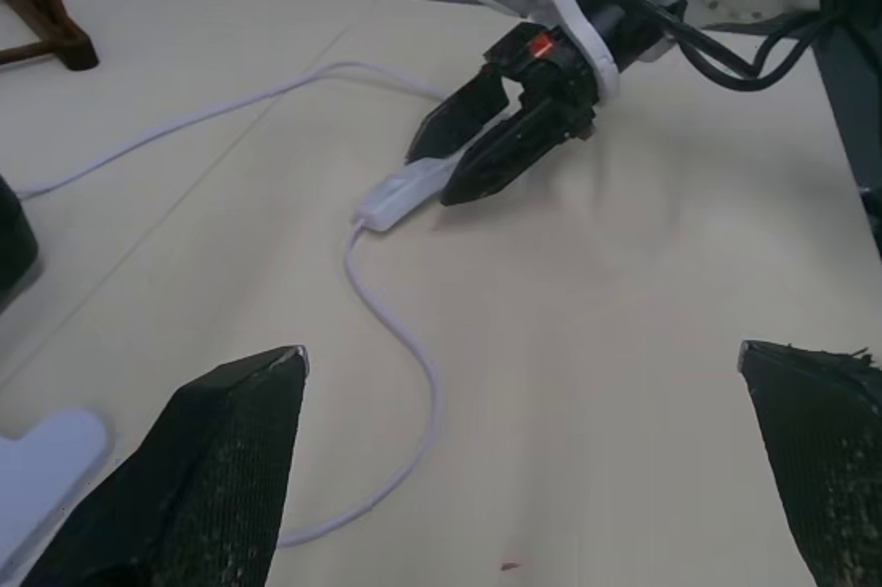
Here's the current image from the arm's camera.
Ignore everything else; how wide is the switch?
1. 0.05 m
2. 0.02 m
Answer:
2. 0.02 m
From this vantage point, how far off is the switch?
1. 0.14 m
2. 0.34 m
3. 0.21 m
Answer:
2. 0.34 m
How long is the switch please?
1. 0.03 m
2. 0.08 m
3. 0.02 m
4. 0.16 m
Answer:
2. 0.08 m
